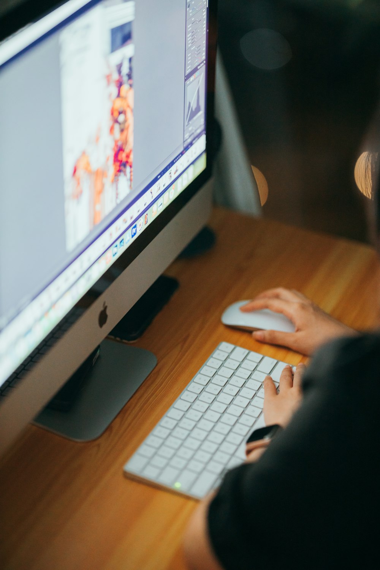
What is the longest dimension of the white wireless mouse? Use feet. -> About 0.4 ft
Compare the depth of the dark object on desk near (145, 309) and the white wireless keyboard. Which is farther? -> The dark object on desk
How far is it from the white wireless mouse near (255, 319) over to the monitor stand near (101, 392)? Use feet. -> About 0.9 ft
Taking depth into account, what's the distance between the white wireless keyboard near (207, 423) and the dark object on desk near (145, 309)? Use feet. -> About 0.9 ft
